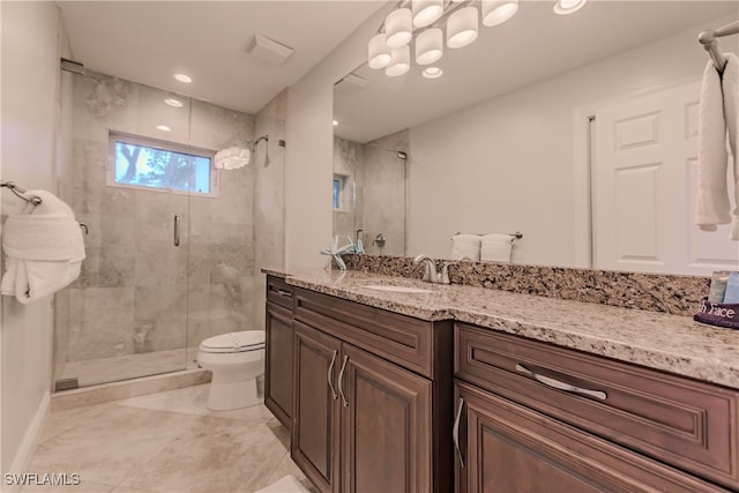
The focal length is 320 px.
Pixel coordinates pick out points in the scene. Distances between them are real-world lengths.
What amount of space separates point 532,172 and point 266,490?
5.64 ft

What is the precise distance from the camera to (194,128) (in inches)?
121

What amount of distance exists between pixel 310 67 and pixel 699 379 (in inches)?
111

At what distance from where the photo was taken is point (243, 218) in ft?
11.0

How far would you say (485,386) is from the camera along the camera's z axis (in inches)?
29.8

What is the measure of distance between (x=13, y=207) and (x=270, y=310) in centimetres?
116

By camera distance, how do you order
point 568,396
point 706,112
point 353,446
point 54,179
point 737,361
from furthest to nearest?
point 54,179
point 353,446
point 706,112
point 568,396
point 737,361

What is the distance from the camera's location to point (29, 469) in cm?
152

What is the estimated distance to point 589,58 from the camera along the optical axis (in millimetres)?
1073

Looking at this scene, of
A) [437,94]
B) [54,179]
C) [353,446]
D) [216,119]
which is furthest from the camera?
[216,119]

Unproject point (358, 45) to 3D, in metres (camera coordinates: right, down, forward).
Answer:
(-0.07, -1.30, 2.10)

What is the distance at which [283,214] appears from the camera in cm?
287

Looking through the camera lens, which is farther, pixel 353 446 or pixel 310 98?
pixel 310 98

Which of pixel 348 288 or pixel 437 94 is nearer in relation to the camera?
pixel 348 288

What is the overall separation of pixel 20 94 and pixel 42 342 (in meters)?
1.39

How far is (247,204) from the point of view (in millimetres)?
3350

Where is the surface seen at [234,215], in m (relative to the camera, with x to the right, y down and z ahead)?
(-1.37, -0.32, 3.30)

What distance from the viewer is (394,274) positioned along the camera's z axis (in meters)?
1.79

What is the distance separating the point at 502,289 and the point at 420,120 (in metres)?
0.94

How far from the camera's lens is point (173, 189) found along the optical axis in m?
3.00

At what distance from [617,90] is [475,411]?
1.05 meters

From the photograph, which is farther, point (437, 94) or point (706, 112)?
point (437, 94)

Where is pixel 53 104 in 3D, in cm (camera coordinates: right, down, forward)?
(-199, -89, 204)
